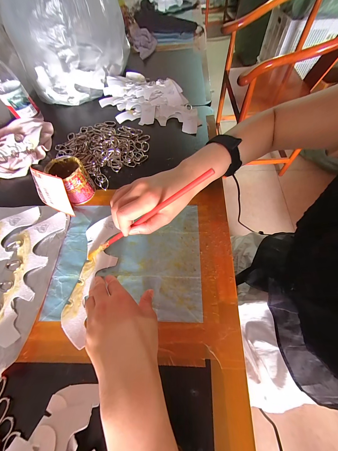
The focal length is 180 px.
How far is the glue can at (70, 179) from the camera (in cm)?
35.1
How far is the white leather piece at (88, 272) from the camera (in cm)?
29.1
